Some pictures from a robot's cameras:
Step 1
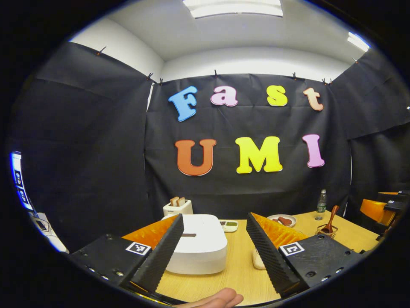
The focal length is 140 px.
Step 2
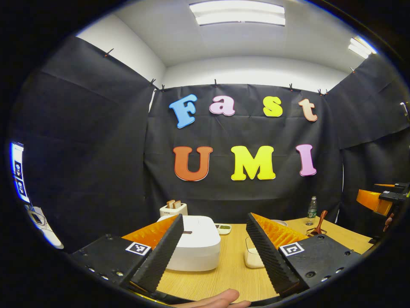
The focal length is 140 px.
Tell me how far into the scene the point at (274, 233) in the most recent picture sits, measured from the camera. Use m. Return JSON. {"result_m": 0.085}
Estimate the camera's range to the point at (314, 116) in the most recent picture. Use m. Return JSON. {"result_m": 0.949}
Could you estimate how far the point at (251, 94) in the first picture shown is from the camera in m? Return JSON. {"result_m": 0.998}
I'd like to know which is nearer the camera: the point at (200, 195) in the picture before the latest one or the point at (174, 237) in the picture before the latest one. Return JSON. {"result": "point at (174, 237) in the picture before the latest one"}
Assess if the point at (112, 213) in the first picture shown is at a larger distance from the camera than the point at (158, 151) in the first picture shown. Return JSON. {"result": false}
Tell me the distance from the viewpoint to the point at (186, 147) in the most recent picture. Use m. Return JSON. {"result_m": 1.094}
